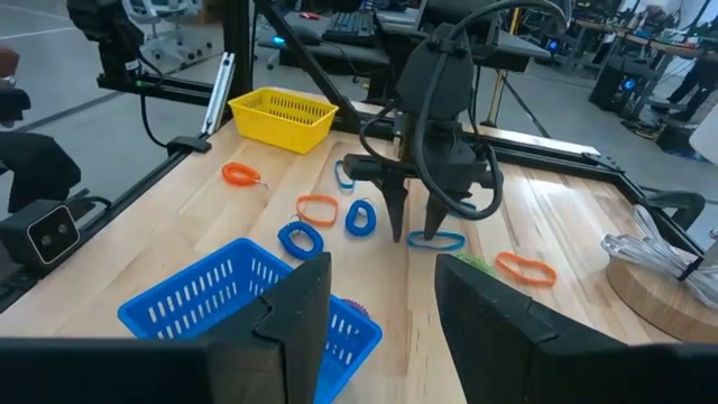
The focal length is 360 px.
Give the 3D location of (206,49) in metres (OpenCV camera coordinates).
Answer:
(-1.507, -1.547, 3.642)

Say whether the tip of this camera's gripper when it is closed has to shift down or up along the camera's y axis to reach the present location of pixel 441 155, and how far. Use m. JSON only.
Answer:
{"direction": "up", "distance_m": 0.064}

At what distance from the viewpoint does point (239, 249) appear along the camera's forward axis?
32.0cm

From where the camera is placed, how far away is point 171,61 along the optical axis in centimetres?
340.8

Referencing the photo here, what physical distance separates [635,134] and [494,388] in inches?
184.92

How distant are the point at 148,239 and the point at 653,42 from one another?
190.28 inches

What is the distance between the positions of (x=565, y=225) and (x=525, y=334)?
1.805 feet

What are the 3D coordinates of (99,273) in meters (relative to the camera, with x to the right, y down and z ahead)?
(-0.243, 0.066, 0.341)

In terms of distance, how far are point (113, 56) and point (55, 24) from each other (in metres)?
4.519

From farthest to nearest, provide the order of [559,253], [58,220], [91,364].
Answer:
1. [559,253]
2. [58,220]
3. [91,364]

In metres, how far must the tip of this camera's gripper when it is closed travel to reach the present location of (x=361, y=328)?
0.178

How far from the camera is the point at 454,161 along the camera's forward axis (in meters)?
0.344

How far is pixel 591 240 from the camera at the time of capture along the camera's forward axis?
0.507 metres

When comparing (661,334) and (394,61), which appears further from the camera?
(394,61)

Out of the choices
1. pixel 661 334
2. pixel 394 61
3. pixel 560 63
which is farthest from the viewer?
pixel 560 63

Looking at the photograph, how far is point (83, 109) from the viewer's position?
2.444 meters

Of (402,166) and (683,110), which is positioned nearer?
(402,166)

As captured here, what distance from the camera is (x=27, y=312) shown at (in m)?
0.298

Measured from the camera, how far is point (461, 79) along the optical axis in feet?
0.997

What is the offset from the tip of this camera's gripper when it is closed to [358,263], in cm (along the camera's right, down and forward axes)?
(-0.8, 4.7, 29.3)

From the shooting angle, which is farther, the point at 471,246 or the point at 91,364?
the point at 471,246

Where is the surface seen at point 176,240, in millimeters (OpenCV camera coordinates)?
(-194, 40, 391)

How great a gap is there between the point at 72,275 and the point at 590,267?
57.3 centimetres

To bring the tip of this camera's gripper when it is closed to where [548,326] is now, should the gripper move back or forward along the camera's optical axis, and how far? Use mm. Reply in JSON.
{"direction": "back", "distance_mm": 46}

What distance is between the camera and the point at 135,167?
195.1 centimetres

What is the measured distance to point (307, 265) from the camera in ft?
0.306

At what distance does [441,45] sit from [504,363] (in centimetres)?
28.2
